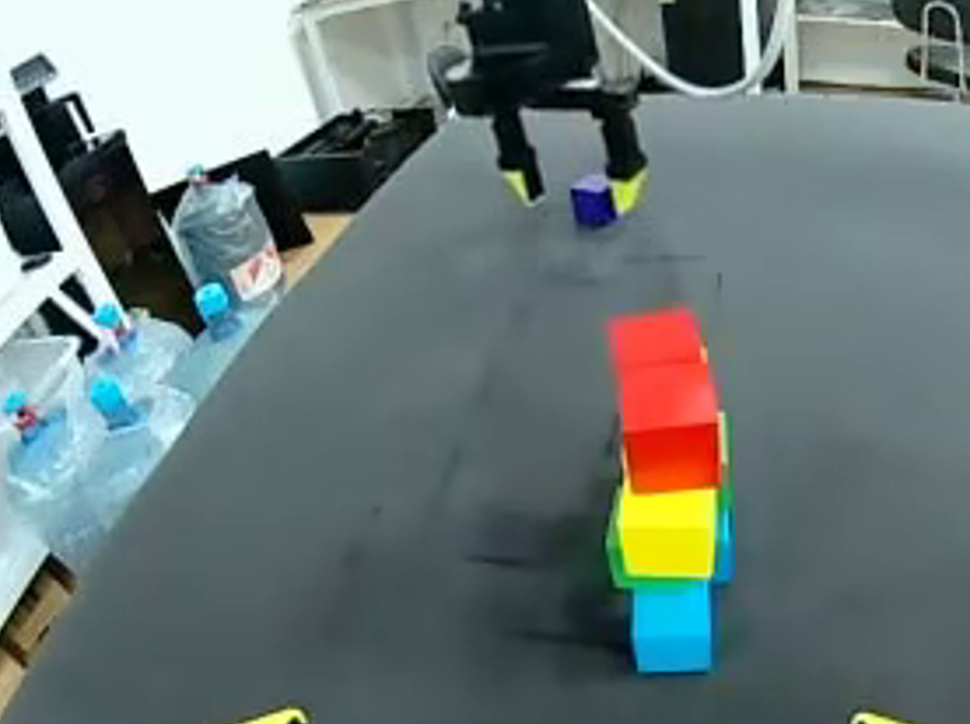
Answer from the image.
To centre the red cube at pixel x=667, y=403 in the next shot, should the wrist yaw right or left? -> right
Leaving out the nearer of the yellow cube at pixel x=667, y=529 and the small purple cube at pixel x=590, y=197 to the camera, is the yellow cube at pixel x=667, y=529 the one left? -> no
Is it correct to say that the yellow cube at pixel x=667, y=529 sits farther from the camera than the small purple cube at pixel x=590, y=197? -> no
